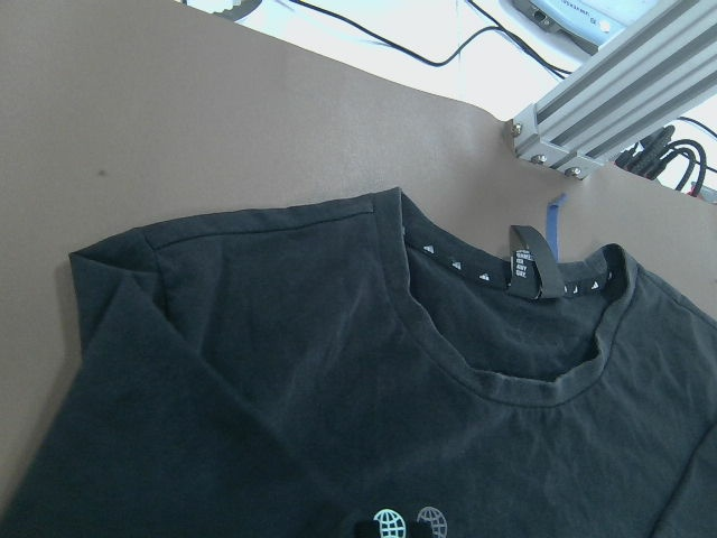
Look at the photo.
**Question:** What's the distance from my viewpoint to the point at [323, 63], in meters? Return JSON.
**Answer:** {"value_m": 0.320}

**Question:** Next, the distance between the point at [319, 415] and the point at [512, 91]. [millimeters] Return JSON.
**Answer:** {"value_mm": 454}

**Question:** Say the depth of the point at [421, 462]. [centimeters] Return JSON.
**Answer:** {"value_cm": 26.1}

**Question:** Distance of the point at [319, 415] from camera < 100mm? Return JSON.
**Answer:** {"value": false}

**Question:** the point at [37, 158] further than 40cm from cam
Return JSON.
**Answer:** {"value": false}

